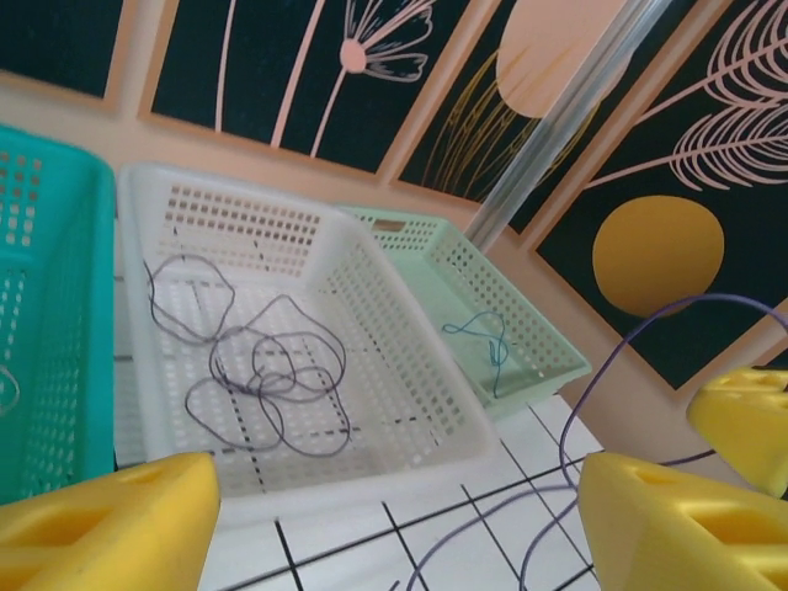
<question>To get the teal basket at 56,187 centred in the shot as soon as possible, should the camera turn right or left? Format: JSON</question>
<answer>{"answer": "left"}</answer>
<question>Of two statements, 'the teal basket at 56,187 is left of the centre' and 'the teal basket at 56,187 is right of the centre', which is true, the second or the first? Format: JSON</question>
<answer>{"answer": "the first"}</answer>
